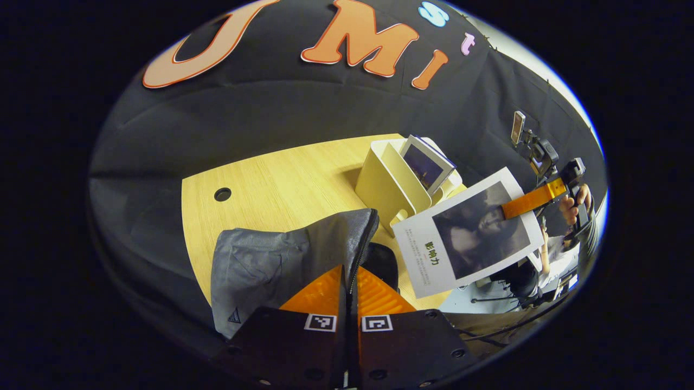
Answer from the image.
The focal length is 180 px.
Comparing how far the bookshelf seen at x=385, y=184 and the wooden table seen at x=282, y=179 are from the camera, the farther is the wooden table.
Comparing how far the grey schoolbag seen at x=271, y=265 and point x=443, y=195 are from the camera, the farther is point x=443, y=195.
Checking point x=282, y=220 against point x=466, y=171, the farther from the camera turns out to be point x=466, y=171.
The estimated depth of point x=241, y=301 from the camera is 22.7 centimetres.
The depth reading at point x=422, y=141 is 43.2 centimetres.
